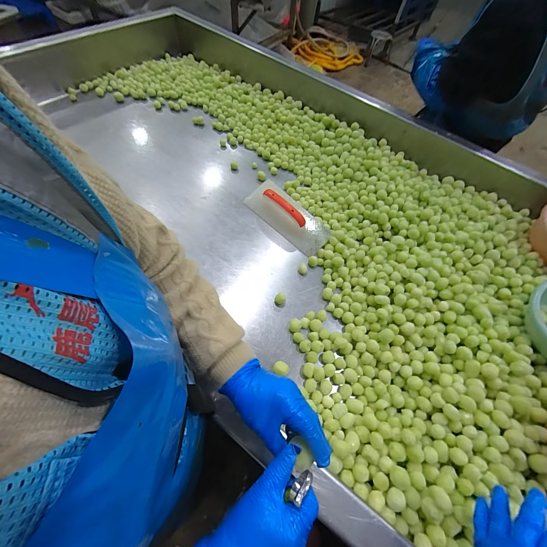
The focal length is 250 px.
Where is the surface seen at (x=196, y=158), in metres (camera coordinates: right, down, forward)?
(-0.275, -0.412, 0.898)

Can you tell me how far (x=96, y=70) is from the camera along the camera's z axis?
1.05m

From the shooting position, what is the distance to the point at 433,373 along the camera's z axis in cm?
54.0

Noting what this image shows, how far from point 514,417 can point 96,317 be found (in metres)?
0.69

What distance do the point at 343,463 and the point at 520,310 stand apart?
1.969 feet

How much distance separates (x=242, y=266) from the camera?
0.69 m

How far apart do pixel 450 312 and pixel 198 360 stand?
1.965 feet

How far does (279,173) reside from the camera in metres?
0.90

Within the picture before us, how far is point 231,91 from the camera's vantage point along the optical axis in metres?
1.06

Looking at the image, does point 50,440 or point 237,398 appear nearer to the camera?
point 50,440

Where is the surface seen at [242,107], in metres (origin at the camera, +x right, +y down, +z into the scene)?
(-0.123, -0.666, 1.008)

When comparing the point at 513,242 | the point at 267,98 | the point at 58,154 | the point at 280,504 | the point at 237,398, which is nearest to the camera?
the point at 58,154

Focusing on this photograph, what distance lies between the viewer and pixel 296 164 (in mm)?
905

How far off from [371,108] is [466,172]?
415 mm

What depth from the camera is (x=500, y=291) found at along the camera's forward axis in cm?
67.5

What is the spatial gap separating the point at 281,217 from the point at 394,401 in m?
0.54

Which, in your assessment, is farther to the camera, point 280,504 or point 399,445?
point 399,445

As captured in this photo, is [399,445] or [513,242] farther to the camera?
[513,242]

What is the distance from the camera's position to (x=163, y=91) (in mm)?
1023

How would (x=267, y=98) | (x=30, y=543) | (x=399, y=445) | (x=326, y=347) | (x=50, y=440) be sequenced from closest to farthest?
(x=30, y=543)
(x=50, y=440)
(x=399, y=445)
(x=326, y=347)
(x=267, y=98)

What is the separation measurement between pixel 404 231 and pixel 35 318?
81.1cm

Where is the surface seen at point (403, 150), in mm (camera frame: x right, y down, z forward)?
(487, -461, 937)

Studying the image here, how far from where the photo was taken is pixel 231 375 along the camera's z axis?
12.22 inches
